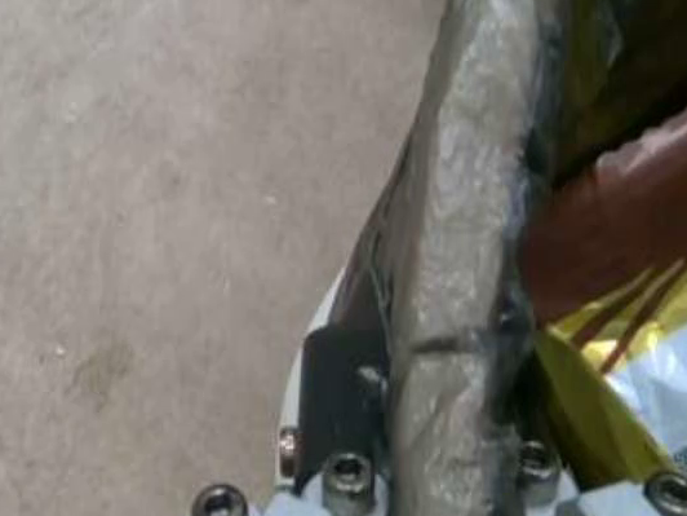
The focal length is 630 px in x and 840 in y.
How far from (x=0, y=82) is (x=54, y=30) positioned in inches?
2.45

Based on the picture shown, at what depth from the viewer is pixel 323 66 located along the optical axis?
0.541 metres

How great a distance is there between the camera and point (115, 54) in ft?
1.875

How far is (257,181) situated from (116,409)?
168 mm

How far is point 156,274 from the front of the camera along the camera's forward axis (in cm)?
47.2

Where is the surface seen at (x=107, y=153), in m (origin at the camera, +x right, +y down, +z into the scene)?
(-0.198, -0.065, 0.524)

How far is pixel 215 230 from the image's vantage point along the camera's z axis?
1.583 ft

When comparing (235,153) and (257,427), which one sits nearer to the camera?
(257,427)

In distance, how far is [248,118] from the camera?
526mm

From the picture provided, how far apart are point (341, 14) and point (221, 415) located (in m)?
0.291

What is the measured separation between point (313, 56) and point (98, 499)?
318 mm

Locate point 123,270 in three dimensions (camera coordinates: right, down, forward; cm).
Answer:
(-17.0, 0.8, 47.6)

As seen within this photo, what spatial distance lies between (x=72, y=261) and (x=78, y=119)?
0.112 m

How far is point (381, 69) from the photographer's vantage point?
534mm

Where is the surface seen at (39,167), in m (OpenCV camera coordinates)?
(-0.259, -0.057, 0.526)

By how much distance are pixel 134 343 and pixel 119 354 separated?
0.013 meters

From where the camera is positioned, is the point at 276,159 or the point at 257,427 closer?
the point at 257,427

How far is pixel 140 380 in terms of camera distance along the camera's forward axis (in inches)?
17.19

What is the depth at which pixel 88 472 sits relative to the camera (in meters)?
0.412

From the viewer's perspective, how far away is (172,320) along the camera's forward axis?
0.454 m
